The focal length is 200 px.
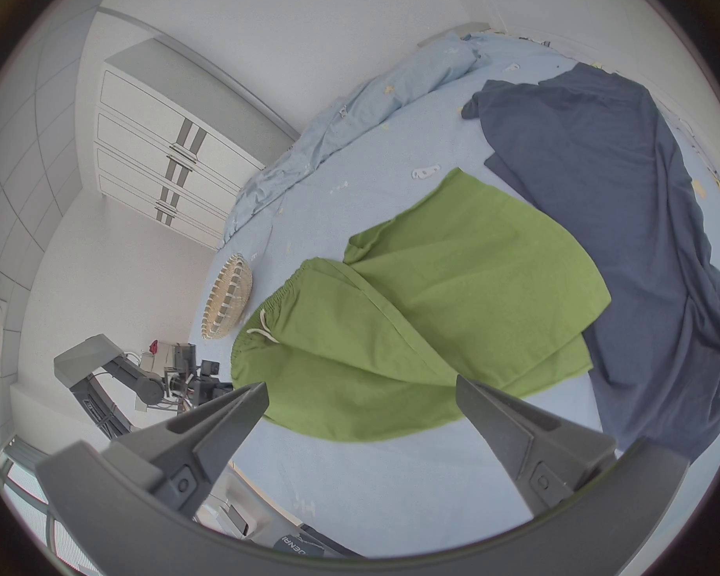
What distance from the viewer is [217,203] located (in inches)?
57.28

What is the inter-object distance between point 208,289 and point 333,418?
43.92 inches

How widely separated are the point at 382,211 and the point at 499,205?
0.626 ft

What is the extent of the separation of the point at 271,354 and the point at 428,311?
0.839 ft

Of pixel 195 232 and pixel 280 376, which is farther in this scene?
pixel 195 232

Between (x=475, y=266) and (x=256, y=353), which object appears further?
(x=256, y=353)

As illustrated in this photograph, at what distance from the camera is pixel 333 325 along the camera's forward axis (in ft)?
0.871

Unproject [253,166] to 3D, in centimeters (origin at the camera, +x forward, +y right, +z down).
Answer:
(117.5, -74.1, -84.2)

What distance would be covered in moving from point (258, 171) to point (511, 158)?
4.956 ft

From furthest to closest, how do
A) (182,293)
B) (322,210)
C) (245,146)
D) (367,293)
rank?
(182,293) → (245,146) → (322,210) → (367,293)

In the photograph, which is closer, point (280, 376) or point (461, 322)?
point (461, 322)

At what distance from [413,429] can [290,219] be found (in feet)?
1.930

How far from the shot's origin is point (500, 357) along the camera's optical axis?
0.521ft

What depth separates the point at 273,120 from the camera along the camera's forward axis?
1.246m

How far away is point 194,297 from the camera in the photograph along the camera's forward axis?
7.452 ft

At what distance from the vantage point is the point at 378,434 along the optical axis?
0.194 meters

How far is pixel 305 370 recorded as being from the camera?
10.79 inches

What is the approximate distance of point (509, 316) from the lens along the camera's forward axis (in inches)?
6.36

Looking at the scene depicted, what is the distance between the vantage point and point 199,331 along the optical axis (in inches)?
32.84

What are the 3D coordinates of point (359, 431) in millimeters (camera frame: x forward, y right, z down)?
(203, 0, 163)

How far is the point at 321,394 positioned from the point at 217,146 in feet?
5.141

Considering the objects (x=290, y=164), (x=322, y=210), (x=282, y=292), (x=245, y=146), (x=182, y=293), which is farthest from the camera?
(x=182, y=293)

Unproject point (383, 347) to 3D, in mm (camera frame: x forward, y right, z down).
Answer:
(215, 26, 64)
